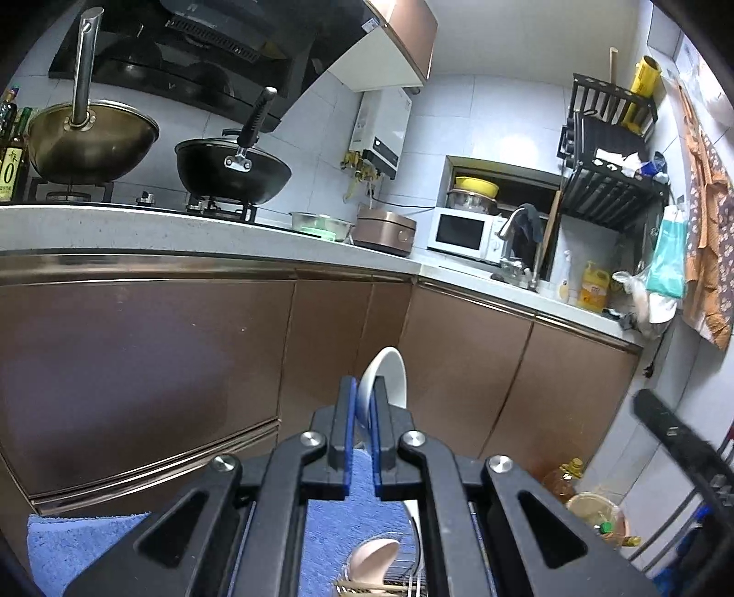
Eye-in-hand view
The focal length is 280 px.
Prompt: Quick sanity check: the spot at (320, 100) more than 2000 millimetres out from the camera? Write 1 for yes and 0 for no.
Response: 0

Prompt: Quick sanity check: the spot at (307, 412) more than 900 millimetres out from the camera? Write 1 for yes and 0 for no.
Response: 0

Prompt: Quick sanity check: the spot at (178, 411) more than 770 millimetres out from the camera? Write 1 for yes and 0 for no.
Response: 0

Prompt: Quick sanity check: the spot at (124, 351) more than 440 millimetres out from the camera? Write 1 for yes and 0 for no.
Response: 0

